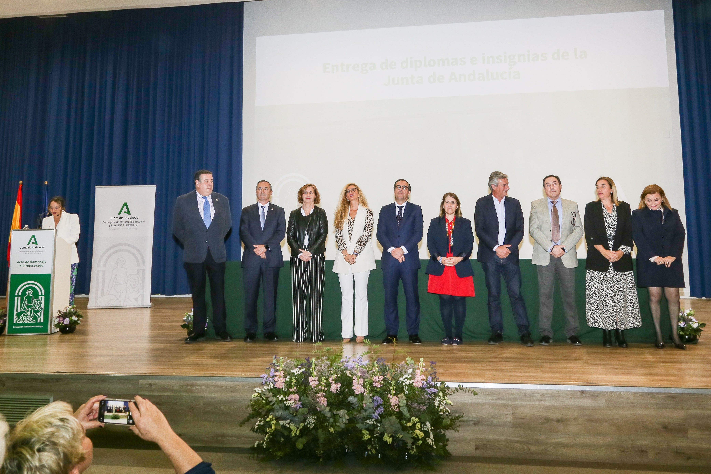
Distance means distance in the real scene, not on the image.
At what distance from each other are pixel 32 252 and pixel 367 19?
4.97 metres

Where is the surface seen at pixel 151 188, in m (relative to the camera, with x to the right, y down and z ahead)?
(-2.97, -0.71, 7.21)

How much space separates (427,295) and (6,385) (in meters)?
3.14

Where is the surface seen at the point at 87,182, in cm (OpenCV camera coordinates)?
(-451, -92, 832)

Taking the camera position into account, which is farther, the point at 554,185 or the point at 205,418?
the point at 554,185

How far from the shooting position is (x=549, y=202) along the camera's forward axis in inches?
167

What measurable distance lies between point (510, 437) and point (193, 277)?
2.93 meters

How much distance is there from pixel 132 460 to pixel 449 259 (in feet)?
8.85

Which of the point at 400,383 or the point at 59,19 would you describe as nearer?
the point at 400,383

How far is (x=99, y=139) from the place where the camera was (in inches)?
327

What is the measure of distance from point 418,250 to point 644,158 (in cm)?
392

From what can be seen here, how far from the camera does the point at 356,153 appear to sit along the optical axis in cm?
688

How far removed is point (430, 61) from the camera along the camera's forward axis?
260 inches

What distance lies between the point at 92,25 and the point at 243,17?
9.38ft

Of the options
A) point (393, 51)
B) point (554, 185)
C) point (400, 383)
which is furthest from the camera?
point (393, 51)

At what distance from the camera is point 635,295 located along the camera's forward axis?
3.91m

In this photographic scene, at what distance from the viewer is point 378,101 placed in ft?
22.2

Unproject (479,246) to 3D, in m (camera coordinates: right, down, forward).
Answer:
(1.07, 0.08, 4.29)

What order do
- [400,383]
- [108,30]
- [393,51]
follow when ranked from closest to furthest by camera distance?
[400,383]
[393,51]
[108,30]

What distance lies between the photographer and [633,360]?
11.1 ft

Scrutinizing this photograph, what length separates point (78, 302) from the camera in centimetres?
766

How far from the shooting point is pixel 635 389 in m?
2.58

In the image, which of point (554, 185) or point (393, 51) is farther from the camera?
point (393, 51)
